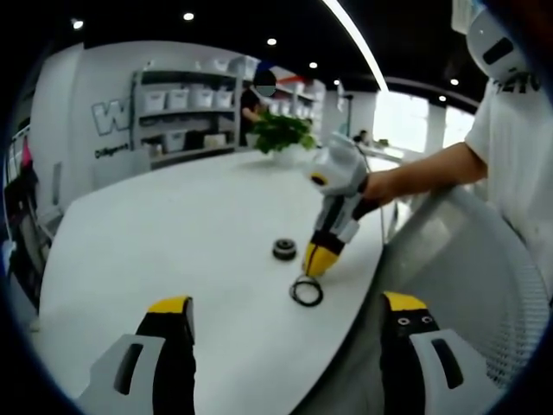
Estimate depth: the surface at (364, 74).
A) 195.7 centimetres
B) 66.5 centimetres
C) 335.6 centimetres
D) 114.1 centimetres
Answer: C
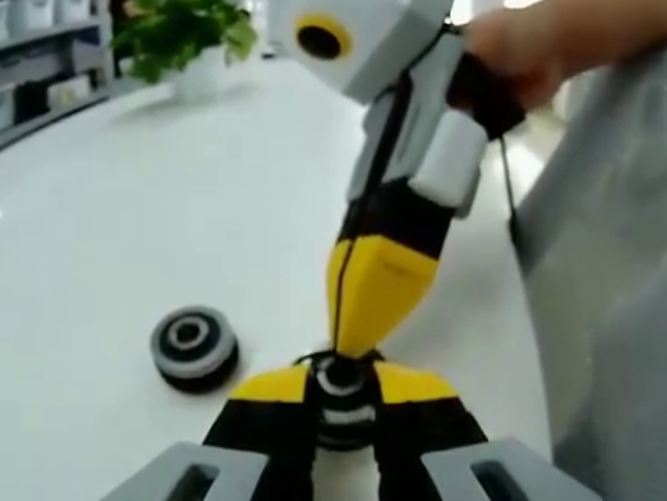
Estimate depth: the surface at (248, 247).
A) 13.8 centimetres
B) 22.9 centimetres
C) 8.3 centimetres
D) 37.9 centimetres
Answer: B
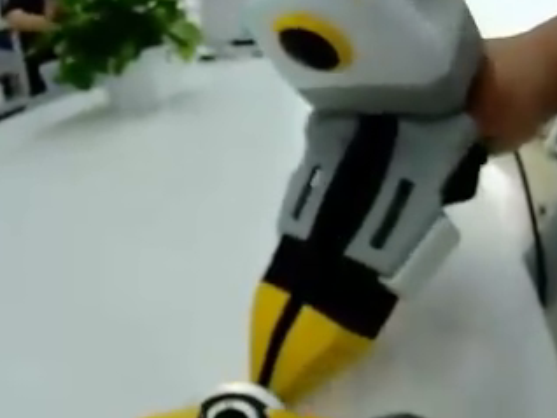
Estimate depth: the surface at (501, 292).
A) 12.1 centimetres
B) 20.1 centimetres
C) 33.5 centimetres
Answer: B
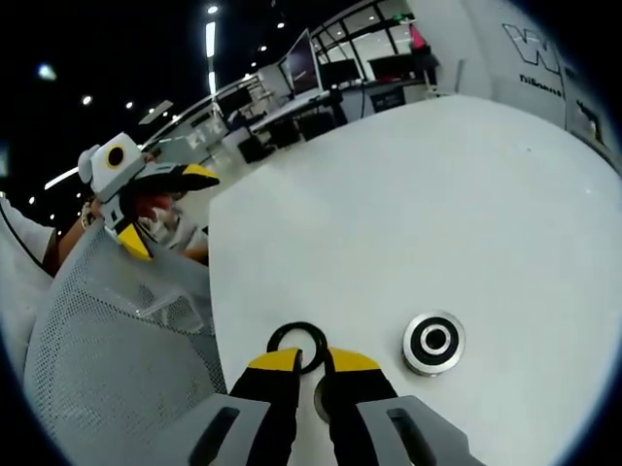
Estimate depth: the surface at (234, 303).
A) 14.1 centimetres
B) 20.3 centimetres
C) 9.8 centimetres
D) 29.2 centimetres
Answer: B
